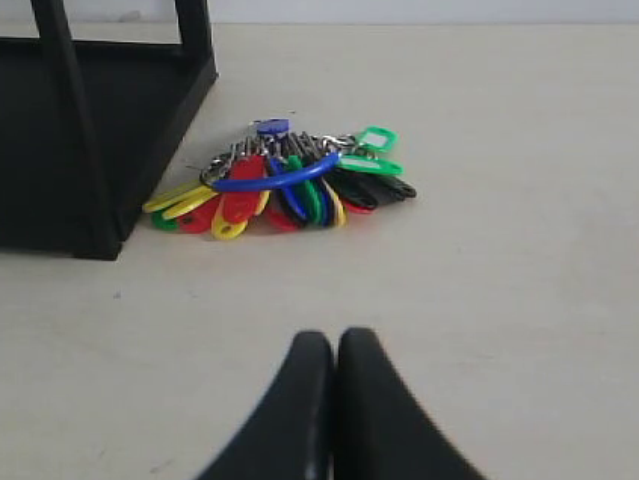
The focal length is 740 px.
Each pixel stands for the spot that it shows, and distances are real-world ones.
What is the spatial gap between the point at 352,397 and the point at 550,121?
18.62 inches

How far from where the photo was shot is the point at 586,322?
374mm

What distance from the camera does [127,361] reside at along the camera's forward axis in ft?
1.203

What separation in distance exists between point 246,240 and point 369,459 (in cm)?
35.7

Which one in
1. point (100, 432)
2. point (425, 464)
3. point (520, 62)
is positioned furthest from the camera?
point (520, 62)

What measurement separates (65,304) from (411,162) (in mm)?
232

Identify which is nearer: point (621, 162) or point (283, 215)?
point (283, 215)

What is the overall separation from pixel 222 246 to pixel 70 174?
0.379 ft

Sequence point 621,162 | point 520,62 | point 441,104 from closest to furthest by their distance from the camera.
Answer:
1. point 621,162
2. point 441,104
3. point 520,62

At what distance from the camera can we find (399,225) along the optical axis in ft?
1.445

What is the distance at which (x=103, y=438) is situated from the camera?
333 millimetres

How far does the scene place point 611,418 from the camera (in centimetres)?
32.9

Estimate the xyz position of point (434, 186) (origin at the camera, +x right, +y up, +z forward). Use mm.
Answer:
(73, 34, 471)

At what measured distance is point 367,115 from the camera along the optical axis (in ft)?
1.782

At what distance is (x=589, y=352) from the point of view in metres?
0.359

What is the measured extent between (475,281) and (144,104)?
10.77 inches

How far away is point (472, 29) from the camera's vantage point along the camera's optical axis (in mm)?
658

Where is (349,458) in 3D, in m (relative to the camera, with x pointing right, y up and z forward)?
(0.004, -0.026, 0.091)

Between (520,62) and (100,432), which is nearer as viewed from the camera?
(100,432)

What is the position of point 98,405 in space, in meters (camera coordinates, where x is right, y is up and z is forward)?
(-0.099, -0.074, 0.347)

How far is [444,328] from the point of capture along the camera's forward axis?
1.230 ft

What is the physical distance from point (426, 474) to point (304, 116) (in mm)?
481
